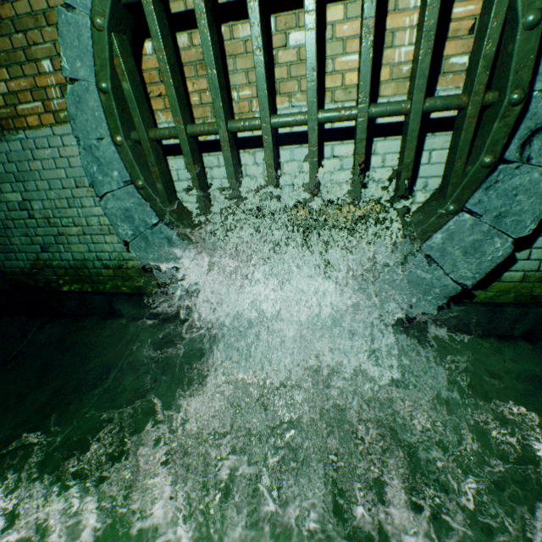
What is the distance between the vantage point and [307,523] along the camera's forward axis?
1.38m

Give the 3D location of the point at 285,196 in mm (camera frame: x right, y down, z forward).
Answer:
(125, -623, 2277)

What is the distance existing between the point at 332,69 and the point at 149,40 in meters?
1.39

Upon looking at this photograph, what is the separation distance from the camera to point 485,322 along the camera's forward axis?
2199mm

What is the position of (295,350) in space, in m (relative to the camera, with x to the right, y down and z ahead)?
(0.22, 0.68, 2.34)

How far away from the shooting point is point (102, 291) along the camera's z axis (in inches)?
119

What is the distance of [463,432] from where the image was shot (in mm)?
1733

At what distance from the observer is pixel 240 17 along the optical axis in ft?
6.15

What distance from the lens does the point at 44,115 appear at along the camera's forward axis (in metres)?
2.43

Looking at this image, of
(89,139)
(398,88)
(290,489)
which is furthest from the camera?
(89,139)

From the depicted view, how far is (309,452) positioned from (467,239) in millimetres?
1755

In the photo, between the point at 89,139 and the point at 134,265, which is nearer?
the point at 89,139

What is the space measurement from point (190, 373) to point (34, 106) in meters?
2.75

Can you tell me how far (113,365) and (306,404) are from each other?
179 cm

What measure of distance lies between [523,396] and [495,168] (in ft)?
5.06

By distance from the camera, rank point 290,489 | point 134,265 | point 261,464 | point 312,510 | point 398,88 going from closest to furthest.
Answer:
point 312,510
point 290,489
point 261,464
point 398,88
point 134,265

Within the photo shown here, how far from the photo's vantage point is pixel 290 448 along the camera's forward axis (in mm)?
1747

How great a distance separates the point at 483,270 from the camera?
189 centimetres

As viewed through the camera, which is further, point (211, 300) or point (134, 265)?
point (134, 265)

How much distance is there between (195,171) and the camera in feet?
6.62

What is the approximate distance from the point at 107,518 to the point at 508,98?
10.6 ft

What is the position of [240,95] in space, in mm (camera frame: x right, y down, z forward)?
(-229, -1341, 2068)

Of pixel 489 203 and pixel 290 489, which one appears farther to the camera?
pixel 489 203
